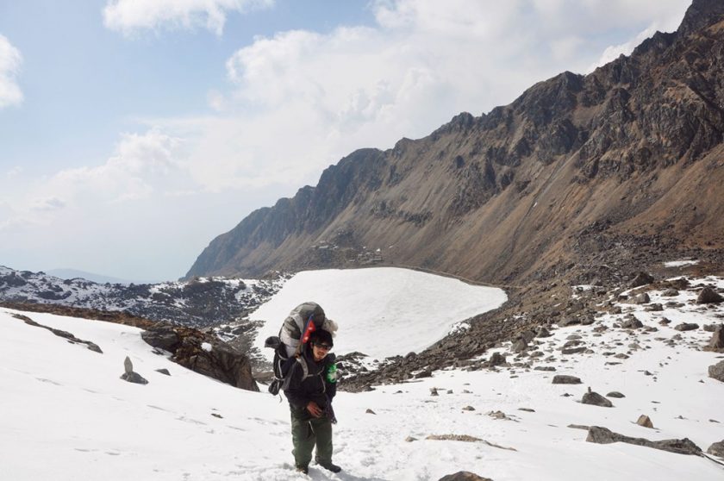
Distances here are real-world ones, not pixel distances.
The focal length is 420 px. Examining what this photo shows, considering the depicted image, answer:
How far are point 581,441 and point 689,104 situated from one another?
309ft

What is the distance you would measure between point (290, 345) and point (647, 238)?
67841mm

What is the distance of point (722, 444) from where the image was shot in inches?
414

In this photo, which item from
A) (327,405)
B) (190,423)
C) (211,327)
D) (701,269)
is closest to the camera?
(327,405)

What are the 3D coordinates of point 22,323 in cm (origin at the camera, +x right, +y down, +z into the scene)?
(-1330, 326, 1644)

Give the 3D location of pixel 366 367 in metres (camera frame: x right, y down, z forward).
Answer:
(0.47, 12.69, 41.84)

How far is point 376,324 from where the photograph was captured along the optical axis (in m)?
58.2

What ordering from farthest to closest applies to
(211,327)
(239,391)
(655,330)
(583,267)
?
(211,327), (583,267), (655,330), (239,391)

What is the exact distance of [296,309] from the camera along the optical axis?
735 cm

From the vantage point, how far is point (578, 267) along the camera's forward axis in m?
59.5

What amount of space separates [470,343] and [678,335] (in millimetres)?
16435

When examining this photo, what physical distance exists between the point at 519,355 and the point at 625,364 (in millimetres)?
6221

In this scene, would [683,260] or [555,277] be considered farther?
[555,277]

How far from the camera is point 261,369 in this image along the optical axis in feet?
158

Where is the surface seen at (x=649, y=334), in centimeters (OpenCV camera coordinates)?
(1637, 532, 2386)

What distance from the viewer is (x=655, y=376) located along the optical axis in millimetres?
18844

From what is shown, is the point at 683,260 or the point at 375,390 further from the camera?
the point at 683,260

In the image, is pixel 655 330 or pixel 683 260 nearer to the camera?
pixel 655 330

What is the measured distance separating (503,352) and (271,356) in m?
34.1

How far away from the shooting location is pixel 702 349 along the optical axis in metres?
20.8

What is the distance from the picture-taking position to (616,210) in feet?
256

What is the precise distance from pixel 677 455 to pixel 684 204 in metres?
70.3

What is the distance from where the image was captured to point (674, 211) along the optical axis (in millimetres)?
64188
